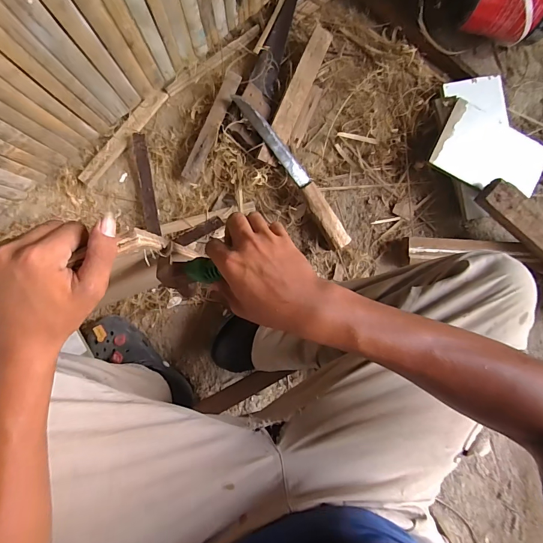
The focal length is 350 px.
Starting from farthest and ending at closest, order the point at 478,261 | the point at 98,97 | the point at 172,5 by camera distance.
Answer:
the point at 98,97
the point at 172,5
the point at 478,261

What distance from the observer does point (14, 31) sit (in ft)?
1.39

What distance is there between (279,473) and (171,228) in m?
0.51

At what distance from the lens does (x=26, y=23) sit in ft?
1.39

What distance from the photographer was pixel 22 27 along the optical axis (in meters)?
0.42

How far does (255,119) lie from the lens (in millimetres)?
682

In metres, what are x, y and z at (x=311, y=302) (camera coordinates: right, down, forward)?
(0.035, 0.026, 0.306)

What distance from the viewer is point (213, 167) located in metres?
0.73

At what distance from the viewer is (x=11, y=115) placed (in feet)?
1.74

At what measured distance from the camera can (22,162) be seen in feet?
2.08

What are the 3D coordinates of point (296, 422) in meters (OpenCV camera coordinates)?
(0.029, 0.177, 0.430)

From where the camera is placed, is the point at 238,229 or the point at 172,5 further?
the point at 172,5

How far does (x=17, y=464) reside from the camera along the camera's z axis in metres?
0.27

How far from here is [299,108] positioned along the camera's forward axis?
71.4cm

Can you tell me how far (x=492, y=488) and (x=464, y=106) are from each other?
0.78 m

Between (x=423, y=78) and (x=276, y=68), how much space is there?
0.32 m

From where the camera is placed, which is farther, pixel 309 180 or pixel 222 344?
pixel 309 180

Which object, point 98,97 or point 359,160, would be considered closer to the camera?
point 98,97

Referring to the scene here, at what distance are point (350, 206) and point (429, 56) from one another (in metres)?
0.36

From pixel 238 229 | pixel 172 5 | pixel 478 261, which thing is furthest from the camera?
pixel 172 5

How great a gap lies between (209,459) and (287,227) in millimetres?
476

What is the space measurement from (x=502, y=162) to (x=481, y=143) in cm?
6.0

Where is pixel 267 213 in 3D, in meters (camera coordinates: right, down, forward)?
(-0.008, -0.130, 0.750)
